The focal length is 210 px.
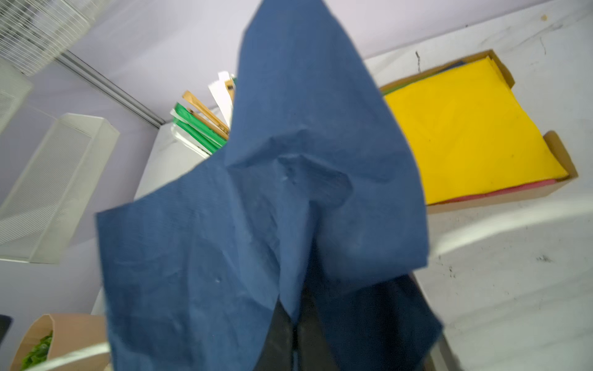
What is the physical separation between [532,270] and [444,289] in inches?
3.79

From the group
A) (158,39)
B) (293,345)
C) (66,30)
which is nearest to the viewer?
(293,345)

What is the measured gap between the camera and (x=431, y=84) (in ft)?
1.110

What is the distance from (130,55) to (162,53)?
10.0cm

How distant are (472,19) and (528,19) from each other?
85mm

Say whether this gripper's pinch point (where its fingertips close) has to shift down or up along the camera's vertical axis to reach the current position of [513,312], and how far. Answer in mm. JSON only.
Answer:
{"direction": "down", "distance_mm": 94}

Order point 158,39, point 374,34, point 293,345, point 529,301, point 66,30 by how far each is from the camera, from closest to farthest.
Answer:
point 293,345
point 529,301
point 66,30
point 374,34
point 158,39

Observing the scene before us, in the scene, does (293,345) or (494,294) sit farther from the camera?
(494,294)

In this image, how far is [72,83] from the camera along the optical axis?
0.592 m

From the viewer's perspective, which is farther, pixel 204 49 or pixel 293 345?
pixel 204 49

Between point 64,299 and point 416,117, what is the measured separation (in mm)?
881

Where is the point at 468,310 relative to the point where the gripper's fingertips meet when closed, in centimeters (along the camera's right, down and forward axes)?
(22.0, 10.1, 16.5)

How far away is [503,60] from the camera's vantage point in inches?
14.01

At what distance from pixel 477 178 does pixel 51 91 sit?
0.949 m

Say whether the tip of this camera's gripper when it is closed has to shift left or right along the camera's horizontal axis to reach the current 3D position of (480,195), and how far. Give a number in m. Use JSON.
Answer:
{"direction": "right", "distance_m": 0.232}

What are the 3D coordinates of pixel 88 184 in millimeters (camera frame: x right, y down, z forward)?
(-487, 8, 494)

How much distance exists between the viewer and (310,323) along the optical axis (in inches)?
2.77

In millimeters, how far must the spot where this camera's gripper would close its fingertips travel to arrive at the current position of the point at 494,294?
307

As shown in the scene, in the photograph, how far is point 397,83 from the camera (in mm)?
362

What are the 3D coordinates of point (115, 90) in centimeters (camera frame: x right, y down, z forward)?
(-57.1, -27.4, 67.0)

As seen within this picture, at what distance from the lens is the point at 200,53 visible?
21.21 inches

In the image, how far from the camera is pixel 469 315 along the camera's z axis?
0.258 m

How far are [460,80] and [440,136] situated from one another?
0.322 feet

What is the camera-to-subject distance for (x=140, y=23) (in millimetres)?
486

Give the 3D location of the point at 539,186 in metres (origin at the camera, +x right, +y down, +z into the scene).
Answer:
(0.284, 0.006, 0.239)

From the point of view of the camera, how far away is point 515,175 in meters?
0.251

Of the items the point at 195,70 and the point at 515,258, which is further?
the point at 195,70
